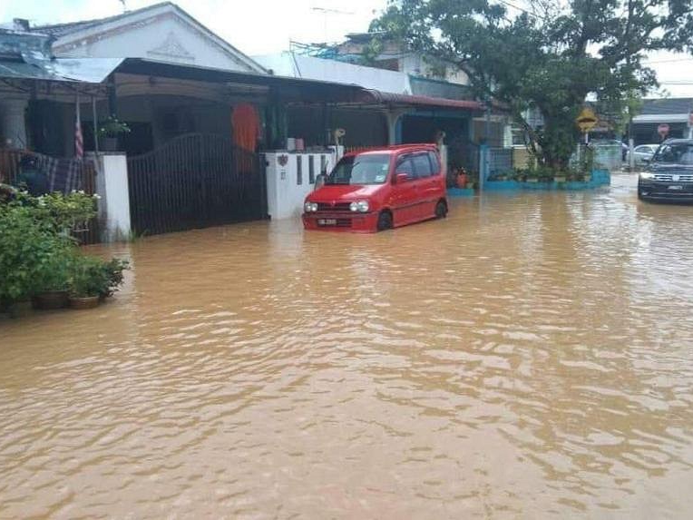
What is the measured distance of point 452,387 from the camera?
17.5 feet

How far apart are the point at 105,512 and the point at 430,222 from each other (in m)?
13.0

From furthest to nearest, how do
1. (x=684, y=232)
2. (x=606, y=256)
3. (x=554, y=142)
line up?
1. (x=554, y=142)
2. (x=684, y=232)
3. (x=606, y=256)

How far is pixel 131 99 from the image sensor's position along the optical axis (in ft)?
61.4

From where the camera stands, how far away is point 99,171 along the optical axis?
41.8ft

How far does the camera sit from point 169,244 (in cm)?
1301

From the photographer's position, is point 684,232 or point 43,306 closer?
point 43,306

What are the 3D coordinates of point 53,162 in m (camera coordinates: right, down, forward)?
(-4.94, -1.64, 11.98)

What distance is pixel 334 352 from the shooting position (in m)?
6.25

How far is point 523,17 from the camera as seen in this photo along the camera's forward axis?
25.6 m

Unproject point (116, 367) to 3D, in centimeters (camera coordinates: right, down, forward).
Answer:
(-192, 89, 592)

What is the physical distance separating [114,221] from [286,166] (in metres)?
5.36

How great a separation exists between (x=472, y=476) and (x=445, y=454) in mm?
303

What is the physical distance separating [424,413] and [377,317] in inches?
105

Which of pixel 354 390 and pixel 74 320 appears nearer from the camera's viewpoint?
pixel 354 390

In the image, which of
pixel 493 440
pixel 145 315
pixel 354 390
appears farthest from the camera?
pixel 145 315

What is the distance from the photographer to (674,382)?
5.39m

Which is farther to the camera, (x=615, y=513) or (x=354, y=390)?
(x=354, y=390)

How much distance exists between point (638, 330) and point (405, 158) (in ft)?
28.8

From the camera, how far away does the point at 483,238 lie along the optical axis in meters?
13.6

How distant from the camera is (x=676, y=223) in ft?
51.8

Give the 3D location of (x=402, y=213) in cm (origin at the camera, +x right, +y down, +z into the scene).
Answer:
(115, -96, 1476)

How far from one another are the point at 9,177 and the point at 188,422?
27.4 feet
